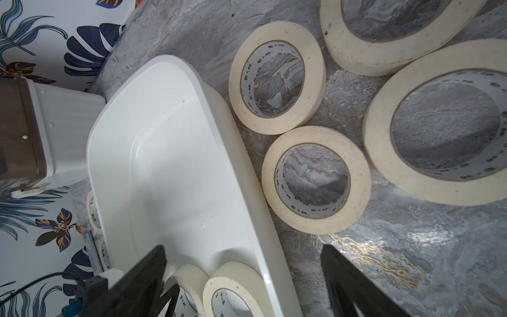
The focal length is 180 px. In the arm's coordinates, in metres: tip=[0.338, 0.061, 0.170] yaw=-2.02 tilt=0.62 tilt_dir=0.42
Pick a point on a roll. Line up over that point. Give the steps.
Roll: pixel (277, 76)
Where the gripper would land: (304, 187)
Gap right in the picture ≈ -0.039 m
Gap up in the picture ≈ 0.138 m
Picture right, in the arm's axes = (cos(yaw), sin(yaw)) = (cos(-2.02), sin(-2.02)) = (-0.434, -0.901)
Picture up, in the arm's axes = (-sin(yaw), cos(yaw)) = (0.901, -0.434)
Move = gap right × picture right + gap up × picture up = -0.039 × (-0.434, -0.901) + 0.138 × (0.901, -0.434) = (0.141, -0.025) m
Goal = tip + move = (0.338, 0.061) + (0.141, -0.025) = (0.479, 0.036) m
Distance to move = √(0.141² + (-0.025)²) = 0.143 m
Already lined up (within 0.02 m)? 0.143 ≥ 0.02, so no
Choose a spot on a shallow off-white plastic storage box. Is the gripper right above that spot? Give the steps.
Shallow off-white plastic storage box: pixel (177, 187)
Where the gripper would land: (304, 187)
Gap right in the picture ≈ -0.243 m
Gap up in the picture ≈ -0.030 m
Picture right, in the arm's axes = (cos(yaw), sin(yaw)) = (cos(-2.02), sin(-2.02)) = (-0.434, -0.901)
Picture up, in the arm's axes = (-sin(yaw), cos(yaw)) = (0.901, -0.434)
Move = gap right × picture right + gap up × picture up = -0.243 × (-0.434, -0.901) + (-0.030) × (0.901, -0.434) = (0.078, 0.232) m
Goal = tip + move = (0.338, 0.061) + (0.078, 0.232) = (0.416, 0.293) m
Distance to move = √(0.078² + 0.232²) = 0.245 m
Lined up (within 0.02 m)? 0.245 ≥ 0.02, so no
